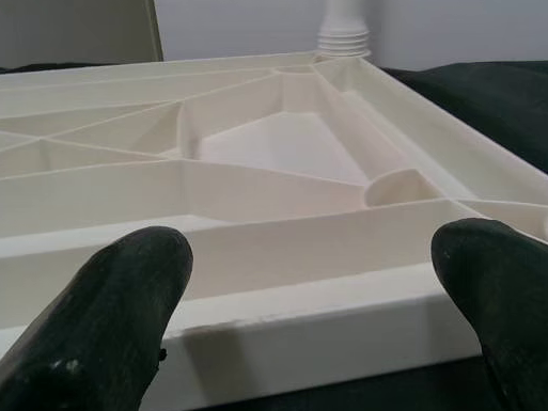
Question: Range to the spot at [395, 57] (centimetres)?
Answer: It's about 43.5cm away.

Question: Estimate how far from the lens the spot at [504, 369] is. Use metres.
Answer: I'd say 0.074m.

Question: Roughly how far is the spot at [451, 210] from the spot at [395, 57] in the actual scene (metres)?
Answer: Estimated: 0.331m.

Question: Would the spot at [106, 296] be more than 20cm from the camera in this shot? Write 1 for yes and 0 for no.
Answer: 0

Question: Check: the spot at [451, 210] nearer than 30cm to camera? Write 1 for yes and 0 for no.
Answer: 1

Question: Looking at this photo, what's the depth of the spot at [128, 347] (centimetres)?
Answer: I'd estimate 6.9cm.

